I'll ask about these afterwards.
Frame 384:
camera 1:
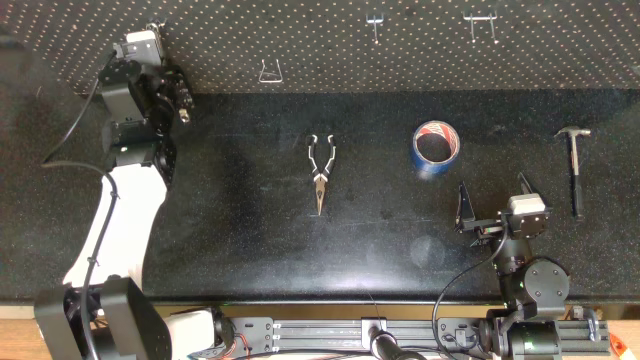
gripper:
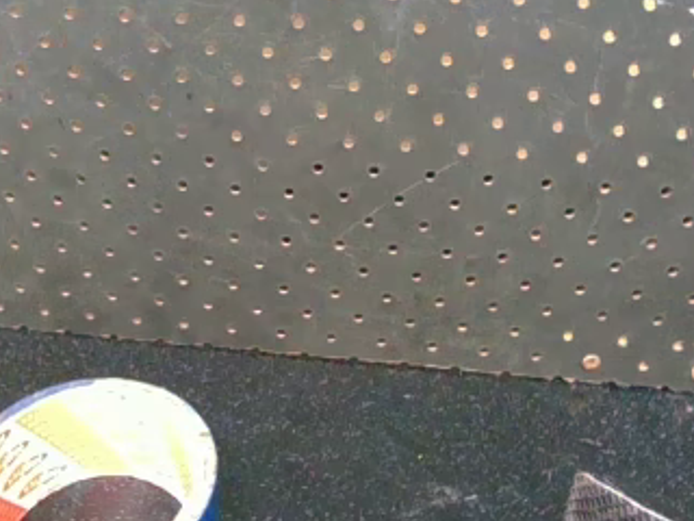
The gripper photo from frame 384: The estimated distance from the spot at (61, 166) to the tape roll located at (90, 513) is 165 mm.
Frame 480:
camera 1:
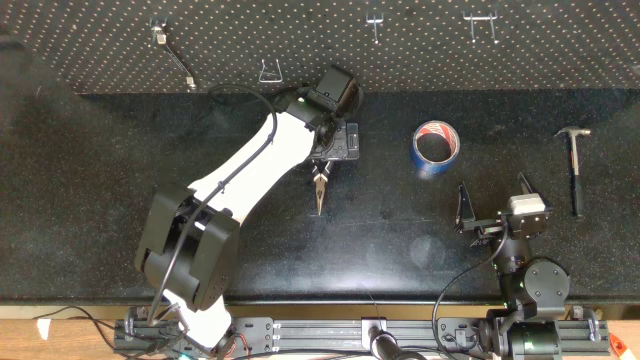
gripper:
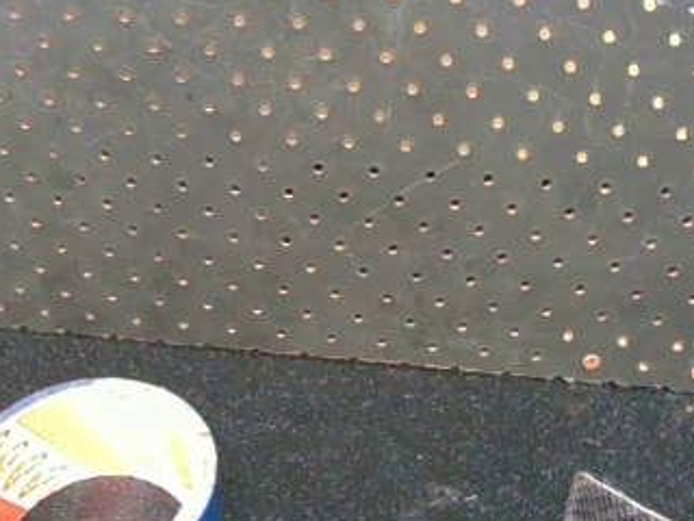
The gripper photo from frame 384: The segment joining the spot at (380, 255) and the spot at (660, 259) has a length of 127 mm.
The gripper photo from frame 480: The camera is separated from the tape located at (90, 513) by 271 mm.
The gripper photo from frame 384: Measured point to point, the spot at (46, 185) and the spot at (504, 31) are 223 mm apart.
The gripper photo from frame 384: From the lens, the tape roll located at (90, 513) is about 271 mm away.
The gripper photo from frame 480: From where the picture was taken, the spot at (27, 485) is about 257 mm away.
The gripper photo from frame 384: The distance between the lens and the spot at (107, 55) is 313 mm.
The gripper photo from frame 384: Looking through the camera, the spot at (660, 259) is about 353 mm away.
